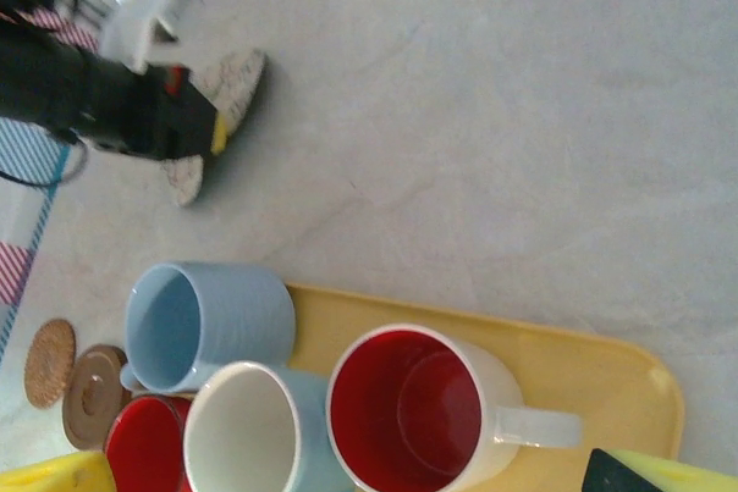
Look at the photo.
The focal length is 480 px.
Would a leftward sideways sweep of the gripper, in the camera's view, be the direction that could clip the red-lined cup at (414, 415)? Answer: No.
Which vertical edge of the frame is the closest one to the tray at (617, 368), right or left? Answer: Right.
